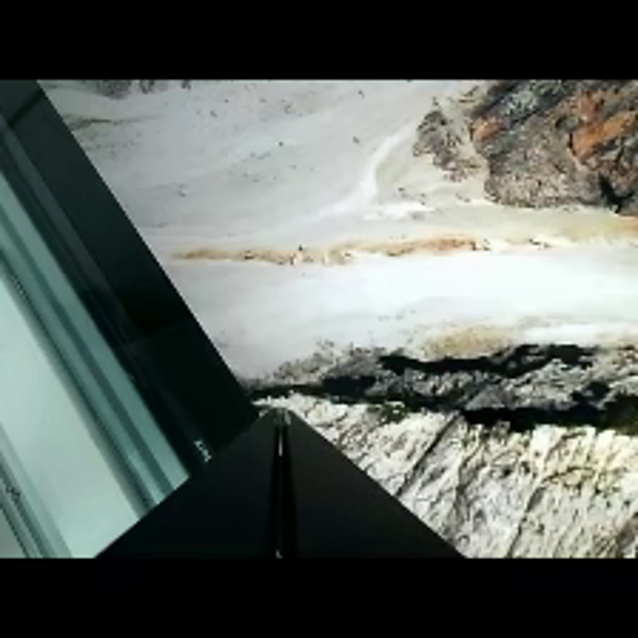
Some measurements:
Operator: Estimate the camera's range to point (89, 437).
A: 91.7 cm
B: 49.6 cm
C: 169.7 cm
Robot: B
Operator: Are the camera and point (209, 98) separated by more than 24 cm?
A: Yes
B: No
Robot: A
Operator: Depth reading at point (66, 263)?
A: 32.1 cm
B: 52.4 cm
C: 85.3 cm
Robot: B
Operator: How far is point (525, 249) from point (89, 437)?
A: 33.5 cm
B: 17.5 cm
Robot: A
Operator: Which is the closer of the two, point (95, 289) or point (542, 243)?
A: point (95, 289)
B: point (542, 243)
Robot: B
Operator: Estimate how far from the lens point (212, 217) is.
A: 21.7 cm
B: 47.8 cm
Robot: B
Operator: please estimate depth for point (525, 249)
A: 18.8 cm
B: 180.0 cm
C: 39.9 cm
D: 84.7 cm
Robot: C
